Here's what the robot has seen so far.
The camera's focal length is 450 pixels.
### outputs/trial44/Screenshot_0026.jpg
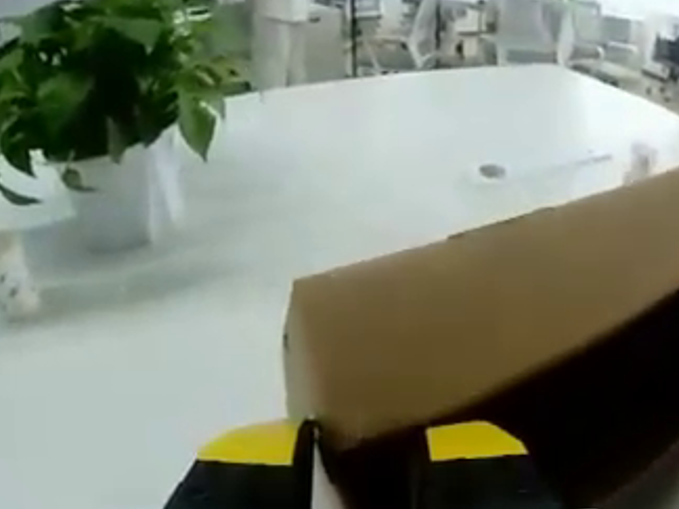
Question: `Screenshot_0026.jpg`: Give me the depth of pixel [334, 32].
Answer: 294.9 centimetres.

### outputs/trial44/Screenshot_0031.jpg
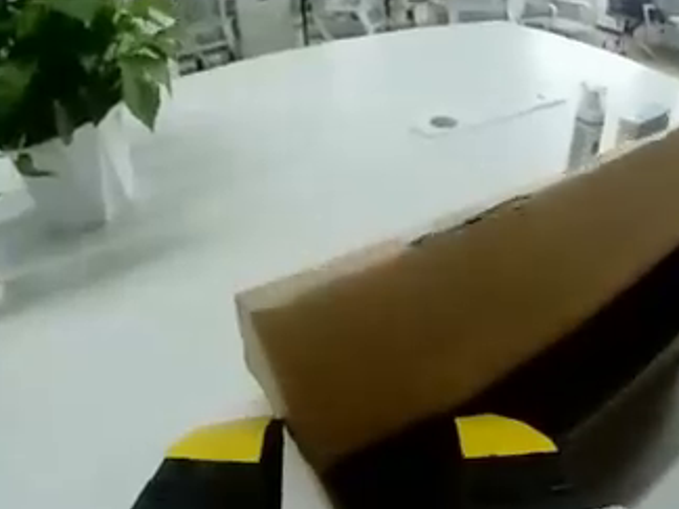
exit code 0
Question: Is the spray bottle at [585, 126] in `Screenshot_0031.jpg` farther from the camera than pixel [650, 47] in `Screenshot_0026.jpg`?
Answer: No.

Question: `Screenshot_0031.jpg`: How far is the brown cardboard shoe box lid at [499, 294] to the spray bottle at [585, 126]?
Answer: 39.6 centimetres.

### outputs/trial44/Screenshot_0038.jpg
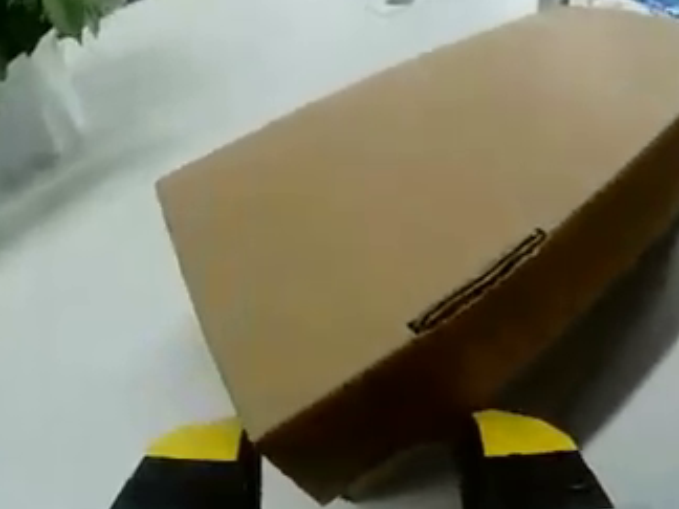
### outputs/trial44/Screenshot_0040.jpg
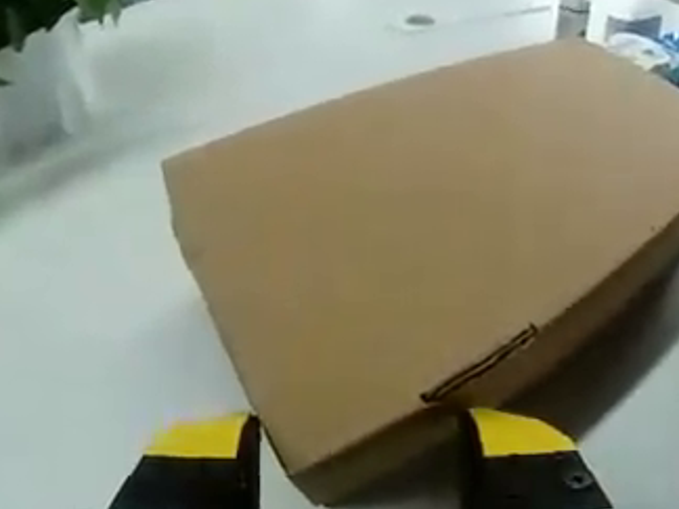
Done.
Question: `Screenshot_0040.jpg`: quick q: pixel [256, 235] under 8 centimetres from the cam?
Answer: No.

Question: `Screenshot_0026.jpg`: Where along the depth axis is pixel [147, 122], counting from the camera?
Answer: 41.2 centimetres.

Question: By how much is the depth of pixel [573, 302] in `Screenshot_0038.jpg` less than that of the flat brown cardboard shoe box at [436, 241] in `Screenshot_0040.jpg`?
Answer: 2.7 centimetres.

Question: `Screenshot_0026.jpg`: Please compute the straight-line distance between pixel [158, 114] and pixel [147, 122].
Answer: 1.5 centimetres.

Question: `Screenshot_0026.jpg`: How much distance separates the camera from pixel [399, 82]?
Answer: 100.5 centimetres.

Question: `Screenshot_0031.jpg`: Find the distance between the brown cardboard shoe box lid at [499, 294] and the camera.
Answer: 10.6 centimetres.

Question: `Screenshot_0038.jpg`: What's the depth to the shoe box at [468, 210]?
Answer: 11.5 centimetres.

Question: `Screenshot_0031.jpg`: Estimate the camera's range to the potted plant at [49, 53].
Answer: 32.6 centimetres.

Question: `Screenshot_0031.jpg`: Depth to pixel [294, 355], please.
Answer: 9.5 centimetres.

